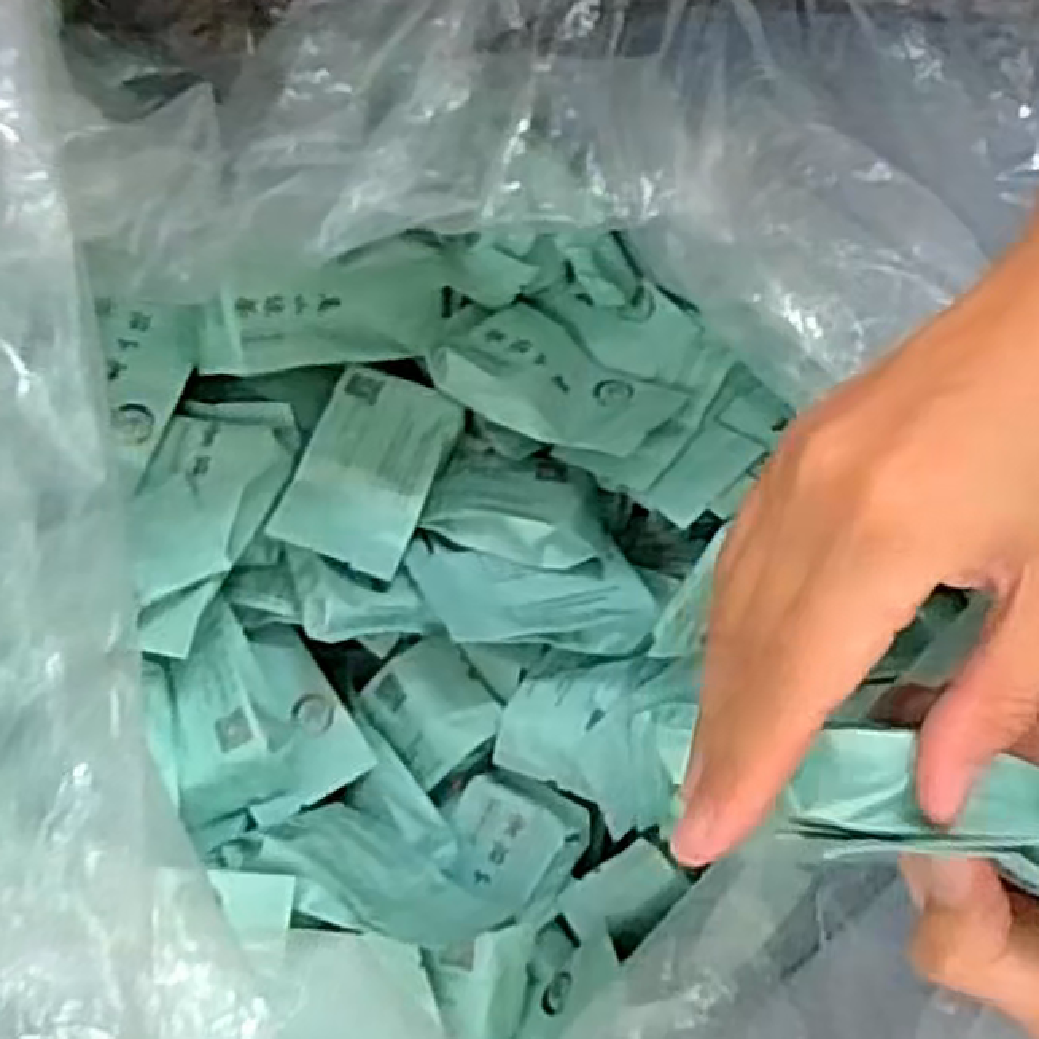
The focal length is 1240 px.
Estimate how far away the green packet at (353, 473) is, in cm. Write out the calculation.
Endpoints: (409, 380), (327, 556)
True size ≈ 8.5 cm
Size in the image = √((409 - 327)² + (556 - 380)²) = 194 px
Depth = focal length · true size / size in the image = 1240 · 8.5 / 194 = 54.3 cm
